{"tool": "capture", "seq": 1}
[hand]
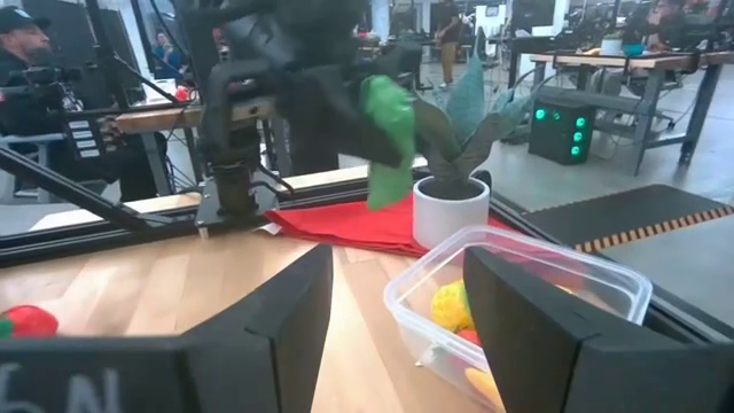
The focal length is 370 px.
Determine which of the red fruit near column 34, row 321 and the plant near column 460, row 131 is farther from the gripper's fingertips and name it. The red fruit
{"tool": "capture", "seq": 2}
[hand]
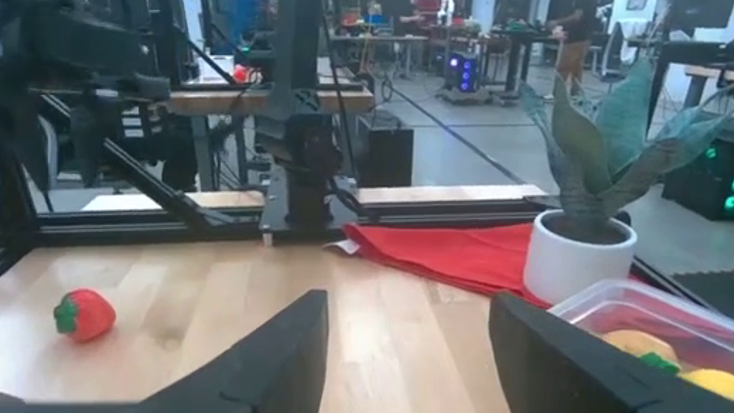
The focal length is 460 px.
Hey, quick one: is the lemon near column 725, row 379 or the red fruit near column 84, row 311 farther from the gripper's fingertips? The red fruit
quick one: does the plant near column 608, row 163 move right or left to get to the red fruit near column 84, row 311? Left
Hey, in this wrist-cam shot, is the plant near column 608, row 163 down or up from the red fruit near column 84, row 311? Up
